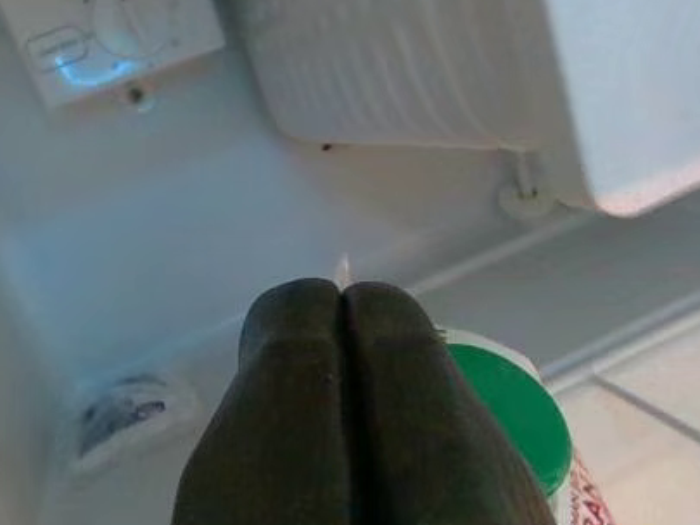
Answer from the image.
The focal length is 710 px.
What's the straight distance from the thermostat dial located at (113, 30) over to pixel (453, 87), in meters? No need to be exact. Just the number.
0.18

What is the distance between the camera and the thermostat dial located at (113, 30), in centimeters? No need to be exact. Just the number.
28

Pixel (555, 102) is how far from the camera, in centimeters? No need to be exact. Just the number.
12

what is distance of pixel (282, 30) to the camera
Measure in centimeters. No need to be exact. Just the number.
27

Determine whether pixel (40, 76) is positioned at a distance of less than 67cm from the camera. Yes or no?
Yes

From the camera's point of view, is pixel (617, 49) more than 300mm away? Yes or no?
No

